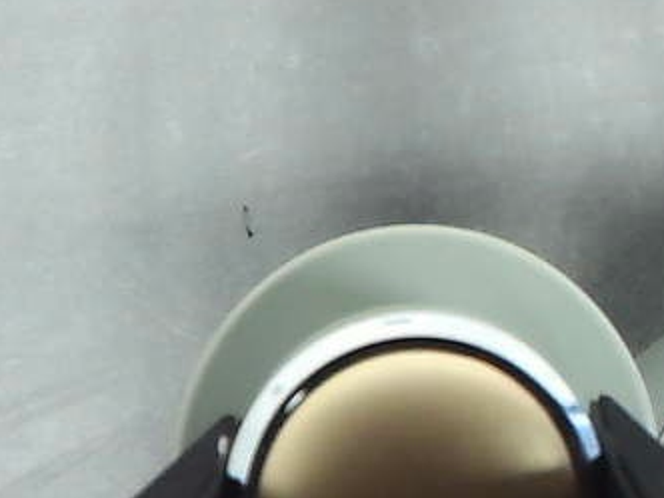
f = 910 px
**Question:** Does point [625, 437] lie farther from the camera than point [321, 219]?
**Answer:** Nope.

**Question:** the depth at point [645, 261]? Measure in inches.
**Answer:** 16.1

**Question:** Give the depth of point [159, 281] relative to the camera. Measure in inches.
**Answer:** 16.9

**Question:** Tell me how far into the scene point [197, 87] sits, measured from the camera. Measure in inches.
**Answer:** 17.7

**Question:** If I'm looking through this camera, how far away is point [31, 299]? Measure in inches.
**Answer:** 17.0

